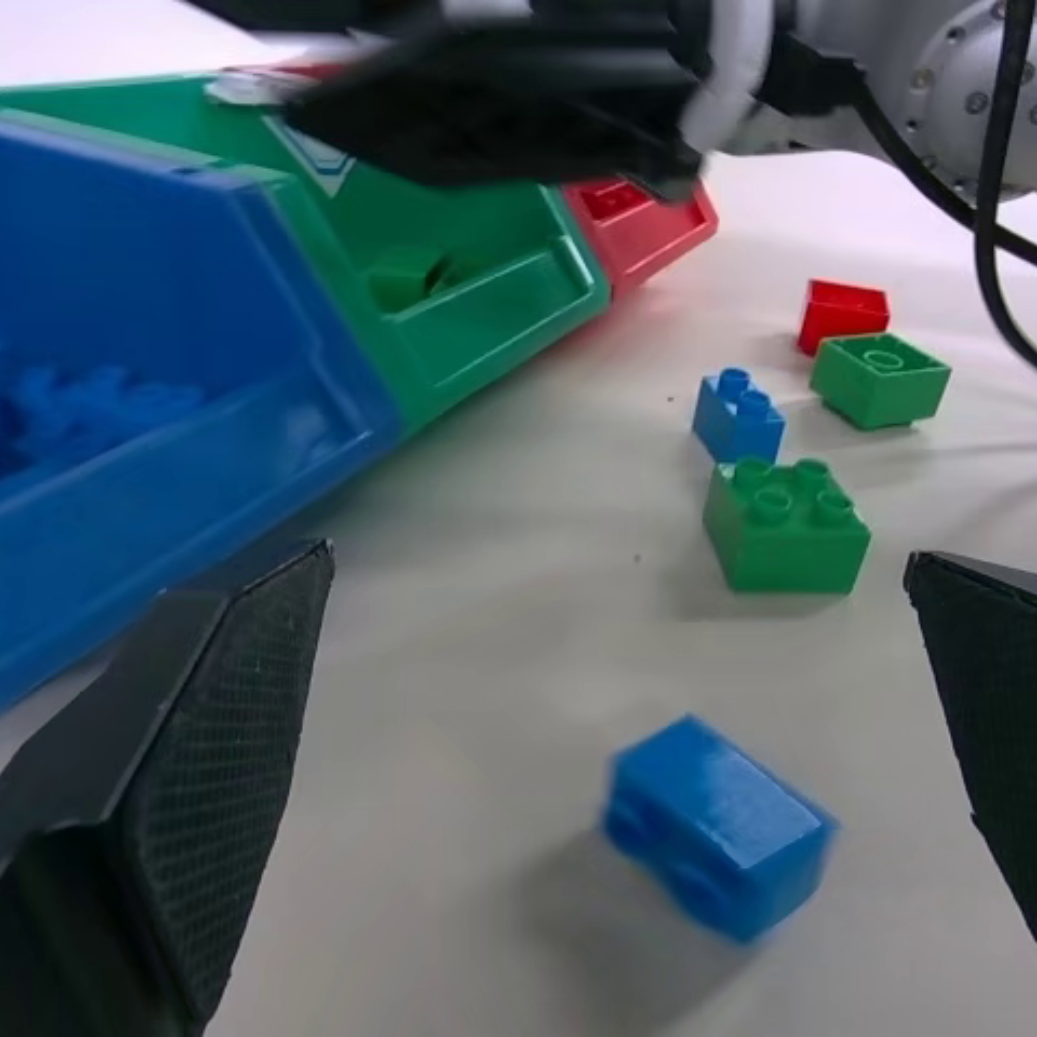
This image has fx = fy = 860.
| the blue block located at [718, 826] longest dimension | 4 centimetres |
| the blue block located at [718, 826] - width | 3 centimetres |
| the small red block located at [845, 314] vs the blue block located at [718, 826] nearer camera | the blue block |
